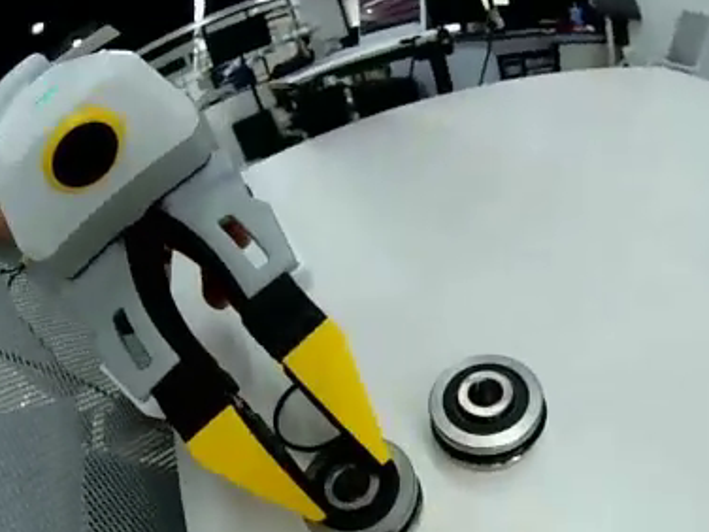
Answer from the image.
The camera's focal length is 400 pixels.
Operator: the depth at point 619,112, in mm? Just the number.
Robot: 381
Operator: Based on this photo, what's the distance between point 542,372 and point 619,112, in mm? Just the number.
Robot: 407
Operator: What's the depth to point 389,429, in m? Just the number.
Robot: 0.153
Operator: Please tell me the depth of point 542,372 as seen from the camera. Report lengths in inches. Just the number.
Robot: 5.9
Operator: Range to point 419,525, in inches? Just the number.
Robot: 4.6
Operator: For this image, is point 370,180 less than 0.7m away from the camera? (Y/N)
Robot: Y.
